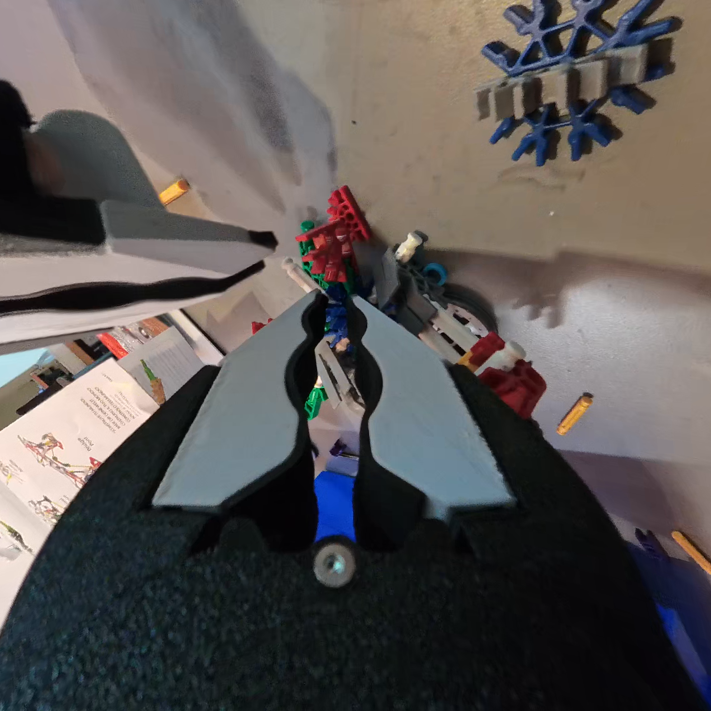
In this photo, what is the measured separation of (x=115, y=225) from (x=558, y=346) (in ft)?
0.49

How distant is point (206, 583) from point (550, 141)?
12.2 centimetres

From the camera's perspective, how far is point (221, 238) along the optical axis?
12.2 cm

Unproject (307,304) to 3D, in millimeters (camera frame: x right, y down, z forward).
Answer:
(-16, -17, 117)

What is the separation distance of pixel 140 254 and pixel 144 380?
0.618 feet

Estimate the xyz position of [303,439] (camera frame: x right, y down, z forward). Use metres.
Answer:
(-0.011, 0.017, 0.075)

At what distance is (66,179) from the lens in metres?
0.10

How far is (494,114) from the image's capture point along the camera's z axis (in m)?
0.08

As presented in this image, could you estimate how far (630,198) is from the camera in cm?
9.6

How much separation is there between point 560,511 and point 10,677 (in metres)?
0.08

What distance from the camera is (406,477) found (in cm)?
6.9

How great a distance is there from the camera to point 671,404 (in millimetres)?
130

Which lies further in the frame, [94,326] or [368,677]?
[94,326]

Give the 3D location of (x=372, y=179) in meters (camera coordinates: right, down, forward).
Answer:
(0.006, -0.065, 0.130)

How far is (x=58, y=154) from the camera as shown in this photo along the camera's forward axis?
4.00 inches

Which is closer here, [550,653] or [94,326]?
[550,653]

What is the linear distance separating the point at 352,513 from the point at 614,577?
0.28 metres

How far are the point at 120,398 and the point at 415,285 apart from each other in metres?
0.17

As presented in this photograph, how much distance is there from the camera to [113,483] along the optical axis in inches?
2.60

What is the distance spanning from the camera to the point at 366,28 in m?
0.10
